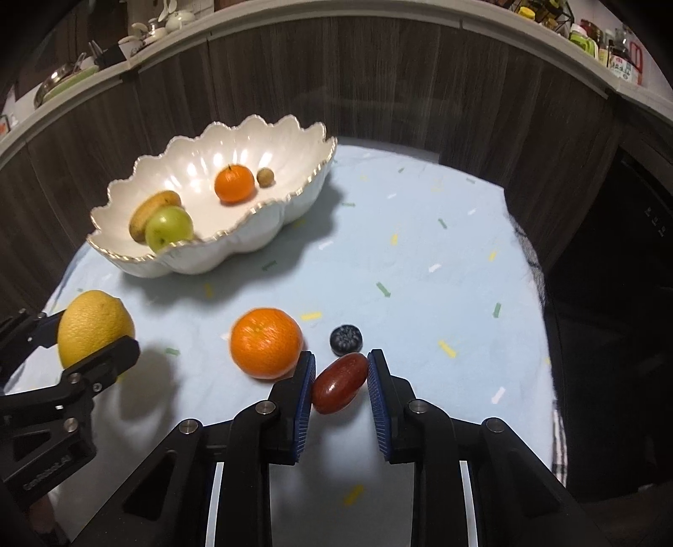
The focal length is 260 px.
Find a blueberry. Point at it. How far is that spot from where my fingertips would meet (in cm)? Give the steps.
Where the fingertips would meet: pixel (342, 362), depth ≈ 12.9 cm
Blueberry: pixel (345, 338), depth ≈ 16.3 cm
Ahead = object depth - fingertip depth = 16.3 - 12.9 = 3.4 cm
Right of the fingertips ≈ 0.2 cm
Down from the fingertips ≈ -0.6 cm
Distance = √(ahead² + right² + down²) = √(3.4² + 0.2² + (-0.6)²) = 3.5 cm
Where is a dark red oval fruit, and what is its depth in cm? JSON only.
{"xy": [340, 383], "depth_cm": 10.5}
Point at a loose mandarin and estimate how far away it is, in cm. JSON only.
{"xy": [266, 343], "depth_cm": 13.9}
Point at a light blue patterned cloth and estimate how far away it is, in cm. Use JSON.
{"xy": [442, 261], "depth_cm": 21.6}
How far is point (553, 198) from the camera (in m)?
0.441
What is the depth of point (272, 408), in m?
0.073
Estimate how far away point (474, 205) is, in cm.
26.7
